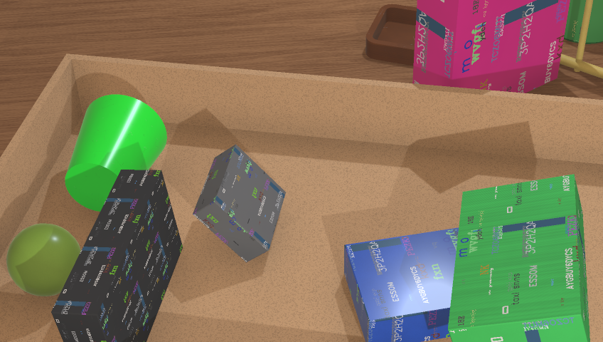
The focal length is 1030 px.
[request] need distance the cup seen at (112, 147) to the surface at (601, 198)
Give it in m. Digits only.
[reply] 0.47
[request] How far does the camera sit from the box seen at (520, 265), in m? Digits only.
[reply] 0.78
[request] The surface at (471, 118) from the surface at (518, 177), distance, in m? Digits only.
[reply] 0.07
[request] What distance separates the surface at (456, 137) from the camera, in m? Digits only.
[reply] 1.05
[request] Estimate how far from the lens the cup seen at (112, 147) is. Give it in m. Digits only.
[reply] 0.96
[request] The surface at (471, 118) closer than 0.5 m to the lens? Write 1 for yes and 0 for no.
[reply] 0
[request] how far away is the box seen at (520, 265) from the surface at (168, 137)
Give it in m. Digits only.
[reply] 0.44
